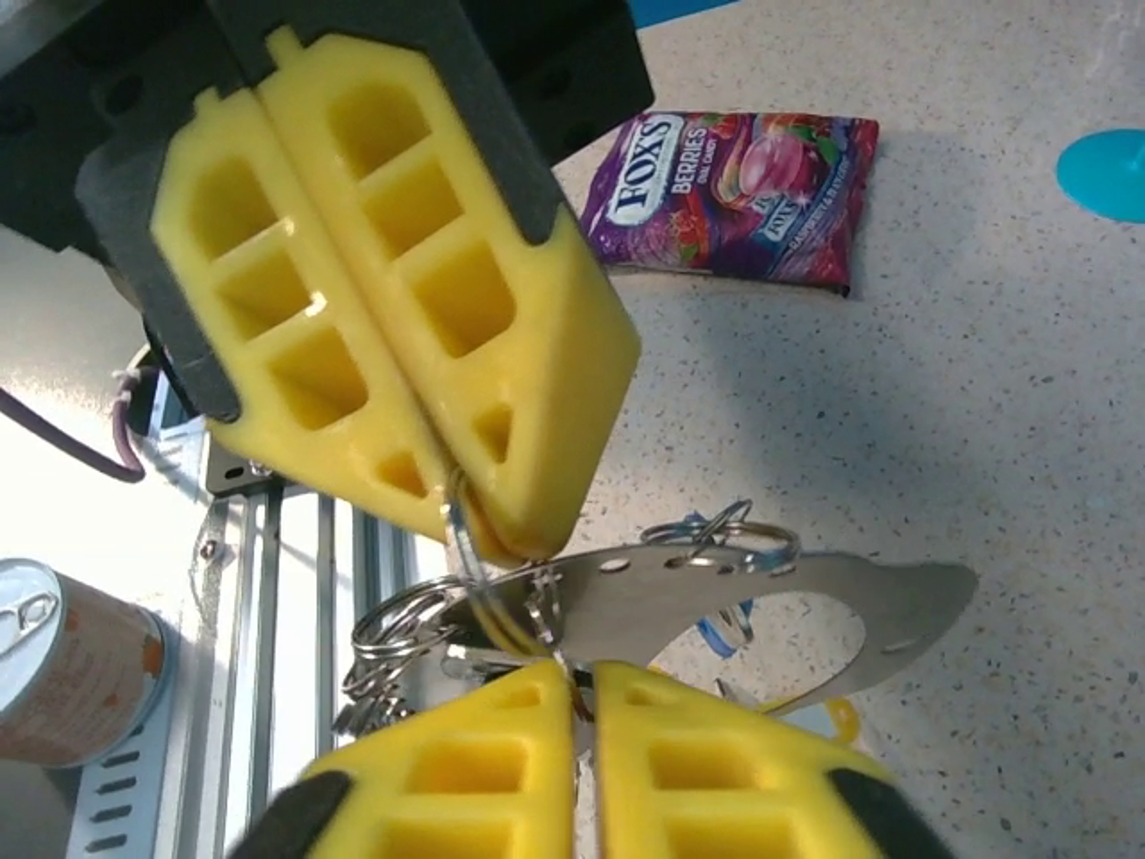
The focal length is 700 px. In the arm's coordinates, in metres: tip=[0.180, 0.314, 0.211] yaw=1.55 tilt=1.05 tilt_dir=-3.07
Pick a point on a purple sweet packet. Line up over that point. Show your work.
Purple sweet packet: at (734, 195)
Spot straight below the gripper: (667, 825)
Offset right in the picture ≈ 0.061 m
Offset up in the picture ≈ 0.300 m
Picture right, in the arm's axes = (cos(yaw), sin(yaw)) = (cos(1.55), sin(1.55)) = (0.021, 1.000)
Picture up, in the arm's axes = (-sin(yaw), cos(yaw)) = (-1.000, 0.021)
Move = offset right × picture right + offset up × picture up = 0.061 × (0.021, 1.000) + 0.300 × (-1.000, 0.021) = (-0.299, 0.067) m
Goal = tip + move = (0.180, 0.314) + (-0.299, 0.067) = (-0.119, 0.381) m
Distance to move = √((-0.299)² + 0.067²) = 0.306 m
Lined up to begin with (within 0.02 m)? 0.306 ≥ 0.02, so no
